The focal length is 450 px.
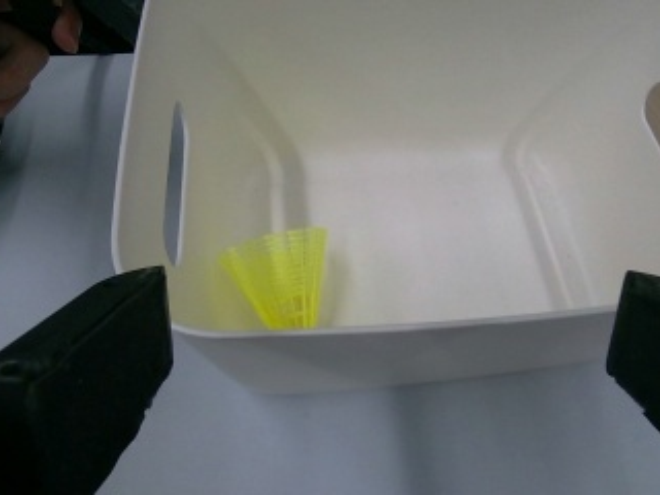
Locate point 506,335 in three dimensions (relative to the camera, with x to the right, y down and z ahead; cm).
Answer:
(5.9, 2.9, 14.7)

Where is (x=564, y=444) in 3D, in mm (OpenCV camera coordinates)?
(134, 113, 251)

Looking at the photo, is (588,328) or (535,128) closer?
(588,328)

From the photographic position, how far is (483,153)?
0.33m

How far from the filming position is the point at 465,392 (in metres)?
0.26

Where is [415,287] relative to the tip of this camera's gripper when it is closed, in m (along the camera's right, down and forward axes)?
(0.043, 0.019, 0.177)

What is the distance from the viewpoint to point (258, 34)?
24.5 cm

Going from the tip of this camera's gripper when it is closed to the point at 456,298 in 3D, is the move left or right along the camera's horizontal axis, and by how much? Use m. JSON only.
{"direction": "right", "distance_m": 0.069}

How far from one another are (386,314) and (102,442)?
0.23 meters

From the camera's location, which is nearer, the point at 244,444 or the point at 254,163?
the point at 244,444

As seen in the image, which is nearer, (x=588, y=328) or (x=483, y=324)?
(x=483, y=324)

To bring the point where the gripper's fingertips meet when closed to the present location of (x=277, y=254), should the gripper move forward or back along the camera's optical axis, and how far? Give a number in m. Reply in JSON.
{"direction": "forward", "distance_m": 0.147}

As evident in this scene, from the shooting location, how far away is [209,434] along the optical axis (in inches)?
9.89

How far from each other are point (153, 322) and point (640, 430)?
29.3cm

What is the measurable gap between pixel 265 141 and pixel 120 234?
18.3cm

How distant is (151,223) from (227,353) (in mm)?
56

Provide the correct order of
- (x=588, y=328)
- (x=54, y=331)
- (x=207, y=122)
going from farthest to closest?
(x=207, y=122) > (x=588, y=328) > (x=54, y=331)

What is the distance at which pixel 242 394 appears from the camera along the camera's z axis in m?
0.26

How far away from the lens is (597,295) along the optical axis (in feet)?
0.90

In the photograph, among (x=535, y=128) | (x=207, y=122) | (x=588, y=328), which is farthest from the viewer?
(x=535, y=128)

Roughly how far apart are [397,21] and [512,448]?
0.25 m

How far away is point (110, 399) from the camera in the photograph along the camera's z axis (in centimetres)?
6.6

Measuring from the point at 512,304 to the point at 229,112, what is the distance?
21.2 cm

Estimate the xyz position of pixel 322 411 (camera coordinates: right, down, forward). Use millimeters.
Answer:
(-4, 94, 258)

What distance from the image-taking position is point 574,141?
29.3 cm

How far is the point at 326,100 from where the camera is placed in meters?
0.29

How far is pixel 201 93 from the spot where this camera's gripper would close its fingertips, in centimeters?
17.0
